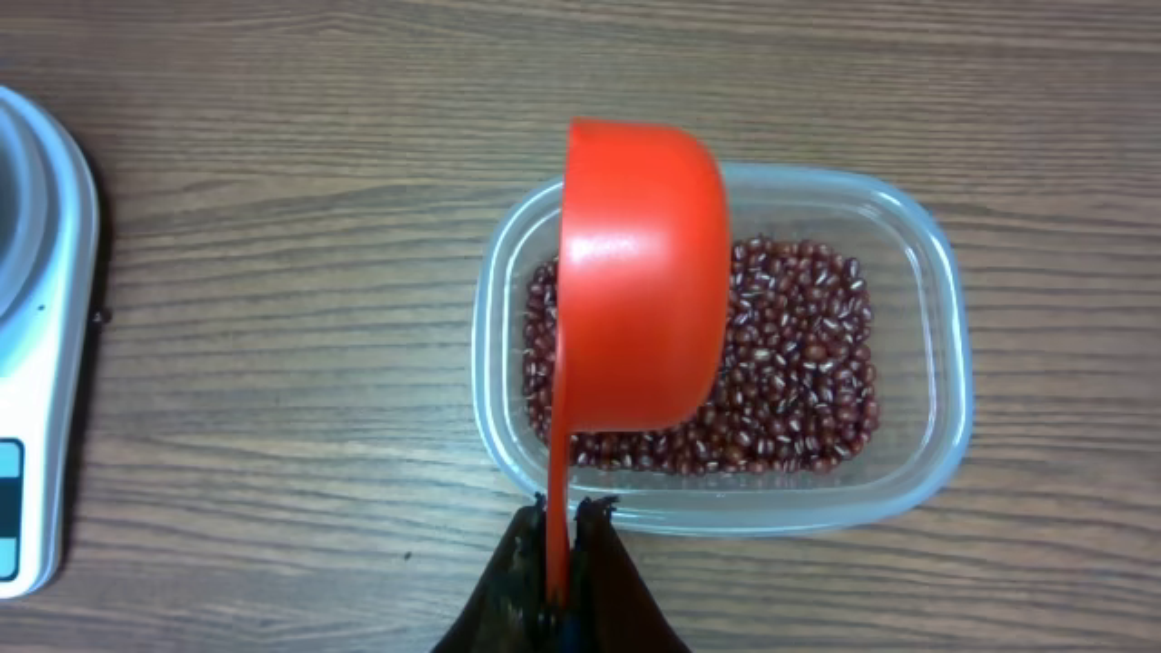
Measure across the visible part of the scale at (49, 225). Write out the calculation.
True span ~ 19.6 cm
Opposite edges: (48, 116), (48, 579)
Apparent span = 579 - 116 = 463 px
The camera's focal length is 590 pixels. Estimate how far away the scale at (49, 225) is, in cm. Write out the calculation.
Depth = focal length * true span / apparent span = 590 * 19.6 / 463 = 25.0 cm
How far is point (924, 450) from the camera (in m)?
0.188
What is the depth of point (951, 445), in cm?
18.2
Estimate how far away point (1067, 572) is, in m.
0.246
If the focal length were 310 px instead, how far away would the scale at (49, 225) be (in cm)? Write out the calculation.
Depth = focal length * true span / apparent span = 310 * 19.6 / 463 = 13.1 cm
